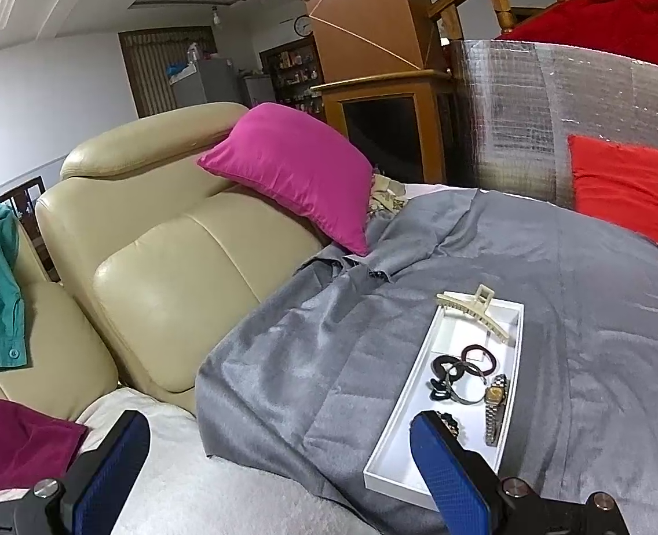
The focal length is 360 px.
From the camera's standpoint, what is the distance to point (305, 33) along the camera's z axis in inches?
169.88

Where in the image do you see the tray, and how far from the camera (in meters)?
(394,436), 0.386 meters

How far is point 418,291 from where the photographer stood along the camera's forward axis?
0.673 metres

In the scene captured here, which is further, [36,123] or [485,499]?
[36,123]

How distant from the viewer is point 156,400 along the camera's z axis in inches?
21.60

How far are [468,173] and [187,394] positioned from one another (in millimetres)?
1223

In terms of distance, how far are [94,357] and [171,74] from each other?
4.558 m

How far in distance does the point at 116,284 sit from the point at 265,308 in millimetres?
280

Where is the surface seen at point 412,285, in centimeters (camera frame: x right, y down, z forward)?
(16.8, 3.3, 69.8)

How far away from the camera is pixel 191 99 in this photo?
393.4 cm

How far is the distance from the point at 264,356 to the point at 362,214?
410 mm

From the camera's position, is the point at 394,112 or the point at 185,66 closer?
the point at 394,112

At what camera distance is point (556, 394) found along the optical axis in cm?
38.2

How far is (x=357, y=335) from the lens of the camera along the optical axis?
1.876 feet

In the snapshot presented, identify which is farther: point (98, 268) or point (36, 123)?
point (36, 123)

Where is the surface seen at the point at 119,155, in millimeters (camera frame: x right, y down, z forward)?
(-422, -251, 622)

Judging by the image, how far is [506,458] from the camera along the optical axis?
1.071 ft

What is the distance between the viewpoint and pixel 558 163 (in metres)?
1.045
